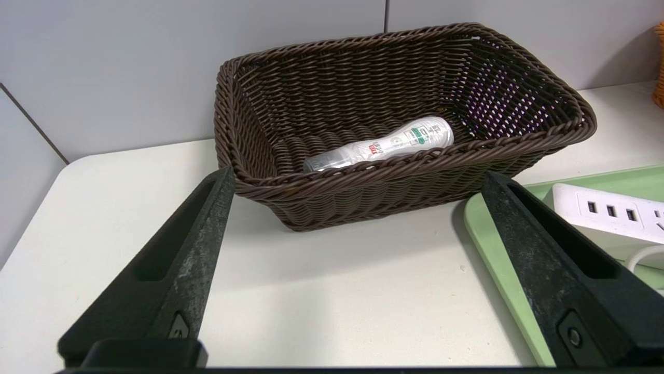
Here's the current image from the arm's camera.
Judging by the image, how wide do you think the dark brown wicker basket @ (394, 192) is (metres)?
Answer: Close to 0.19 metres.
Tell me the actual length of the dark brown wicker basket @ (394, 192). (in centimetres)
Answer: close to 30 centimetres
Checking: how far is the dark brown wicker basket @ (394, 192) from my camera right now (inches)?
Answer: Looks like 11 inches.
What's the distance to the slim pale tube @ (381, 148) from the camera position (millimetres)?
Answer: Depth: 316 millimetres.
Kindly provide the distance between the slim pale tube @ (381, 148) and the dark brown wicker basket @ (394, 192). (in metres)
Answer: roughly 0.05 metres
